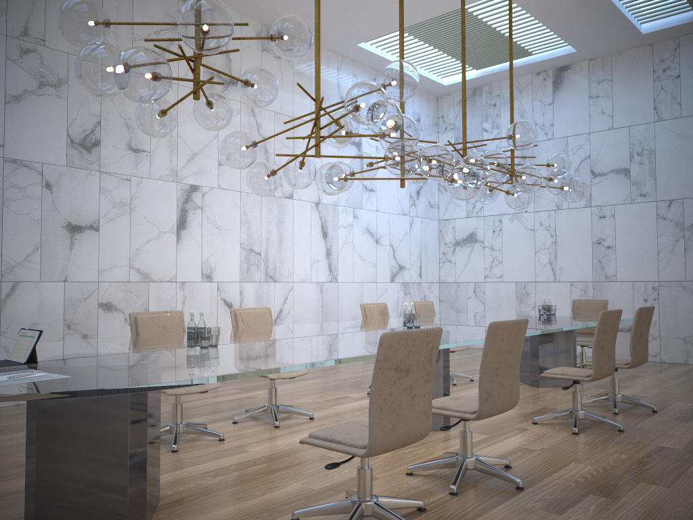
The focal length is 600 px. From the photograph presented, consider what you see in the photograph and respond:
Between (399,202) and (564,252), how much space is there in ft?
9.87

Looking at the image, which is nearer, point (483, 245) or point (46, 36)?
point (46, 36)

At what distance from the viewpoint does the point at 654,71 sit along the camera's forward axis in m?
9.45

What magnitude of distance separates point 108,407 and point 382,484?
5.51ft

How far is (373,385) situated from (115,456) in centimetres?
130

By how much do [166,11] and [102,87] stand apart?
5.01 meters

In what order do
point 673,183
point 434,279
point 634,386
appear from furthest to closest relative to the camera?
point 434,279 > point 673,183 > point 634,386

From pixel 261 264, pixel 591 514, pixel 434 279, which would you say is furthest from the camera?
pixel 434 279

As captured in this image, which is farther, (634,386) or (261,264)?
(261,264)

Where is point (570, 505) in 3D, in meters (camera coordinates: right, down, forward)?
(1.22, 1.34, 3.28)

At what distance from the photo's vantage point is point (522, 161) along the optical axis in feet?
35.7

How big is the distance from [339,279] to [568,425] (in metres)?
5.17

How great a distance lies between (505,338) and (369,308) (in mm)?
3454

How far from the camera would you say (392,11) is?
8.32 metres

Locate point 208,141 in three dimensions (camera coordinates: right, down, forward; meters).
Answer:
(-1.82, -1.57, 7.93)

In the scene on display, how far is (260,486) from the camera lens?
3599 millimetres

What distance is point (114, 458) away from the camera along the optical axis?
2.87 meters

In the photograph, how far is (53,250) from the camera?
252 inches

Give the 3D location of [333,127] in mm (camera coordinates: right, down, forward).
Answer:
(-109, -1089, 4939)

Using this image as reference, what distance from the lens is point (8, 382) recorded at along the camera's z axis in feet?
7.55

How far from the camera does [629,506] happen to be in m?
3.25

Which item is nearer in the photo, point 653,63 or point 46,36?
point 46,36

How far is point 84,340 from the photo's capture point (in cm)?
404
